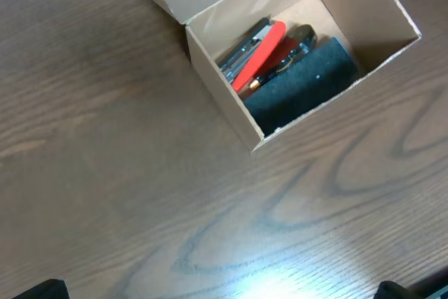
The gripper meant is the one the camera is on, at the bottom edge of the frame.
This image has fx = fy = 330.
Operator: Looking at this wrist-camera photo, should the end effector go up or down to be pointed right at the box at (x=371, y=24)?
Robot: up
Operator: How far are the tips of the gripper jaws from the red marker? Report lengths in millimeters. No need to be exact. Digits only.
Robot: 372
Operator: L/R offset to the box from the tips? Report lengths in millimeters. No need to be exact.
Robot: right 171
